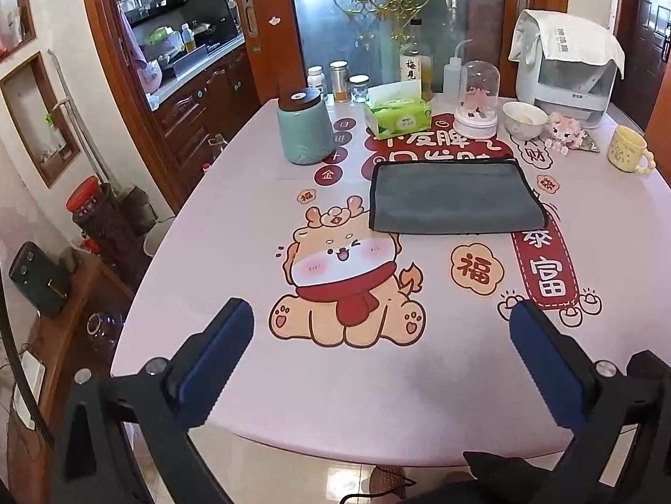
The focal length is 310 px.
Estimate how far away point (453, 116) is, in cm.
74.8
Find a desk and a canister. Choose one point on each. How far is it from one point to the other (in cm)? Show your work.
Desk: at (430, 386), depth ≈ 31.7 cm
Canister: at (304, 127), depth ≈ 56.6 cm
Difference across the image ≈ 42.4 cm
Depth difference = 56.6 - 31.7 = 24.9 cm
Total distance = sqrt(difference across the image^2 + depth difference^2) = sqrt(42.4^2 + 24.9^2) = 49.2 cm
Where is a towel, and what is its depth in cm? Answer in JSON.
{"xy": [455, 196], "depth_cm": 51.8}
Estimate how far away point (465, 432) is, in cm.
27.3
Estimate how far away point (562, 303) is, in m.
0.372
